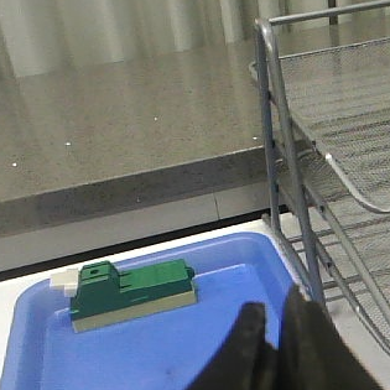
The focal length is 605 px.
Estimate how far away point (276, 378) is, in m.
0.11
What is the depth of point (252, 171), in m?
0.73
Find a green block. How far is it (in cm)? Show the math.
Pixel: (135, 290)
Edge pixels: (70, 301), (193, 271)
Size in pixels = sqrt((193 - 70)**2 + (301 - 271)**2) = 127 px
True size ~ 11.9 cm
Distance from the camera = focal length * true size / size in pixels = 605 * 11.9 / 127 = 56.7 cm
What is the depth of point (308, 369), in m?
0.09
